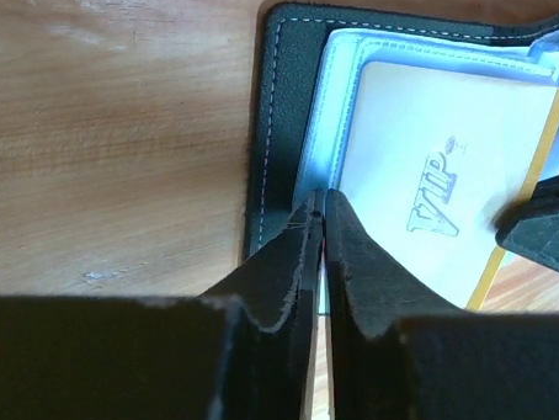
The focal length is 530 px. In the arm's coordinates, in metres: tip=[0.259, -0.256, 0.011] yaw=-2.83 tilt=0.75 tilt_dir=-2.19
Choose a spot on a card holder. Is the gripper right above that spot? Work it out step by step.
Card holder: pixel (299, 26)
Where the gripper would land: (307, 188)
Offset right in the picture: about -0.006 m
Offset up in the picture: about 0.049 m
Picture right, in the arm's axes = (cos(yaw), sin(yaw)) = (cos(-2.83), sin(-2.83)) = (-0.952, -0.307)
Picture up, in the arm's axes = (-sin(yaw), cos(yaw)) = (0.307, -0.952)
Move = offset right * picture right + offset up * picture up = -0.006 * (-0.952, -0.307) + 0.049 * (0.307, -0.952) = (0.021, -0.045) m
Target = tip + move = (0.259, -0.256) + (0.021, -0.045) = (0.280, -0.301) m
Length of the move = sqrt(0.021^2 + (-0.045)^2) = 0.050 m
Lined up (within 0.02 m)? 0.050 >= 0.02, so no
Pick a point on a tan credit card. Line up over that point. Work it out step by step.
Tan credit card: pixel (452, 132)
Where the gripper would land: (307, 188)
Offset right in the picture: about 0.030 m
Offset up in the picture: about 0.020 m
Picture right, in the arm's axes = (cos(yaw), sin(yaw)) = (cos(-2.83), sin(-2.83)) = (-0.952, -0.307)
Picture up, in the arm's axes = (-sin(yaw), cos(yaw)) = (0.307, -0.952)
Move = offset right * picture right + offset up * picture up = 0.030 * (-0.952, -0.307) + 0.020 * (0.307, -0.952) = (-0.022, -0.028) m
Target = tip + move = (0.259, -0.256) + (-0.022, -0.028) = (0.237, -0.284) m
Length of the move = sqrt((-0.022)^2 + (-0.028)^2) = 0.036 m
Lined up already (within 0.02 m)? 0.036 >= 0.02, so no
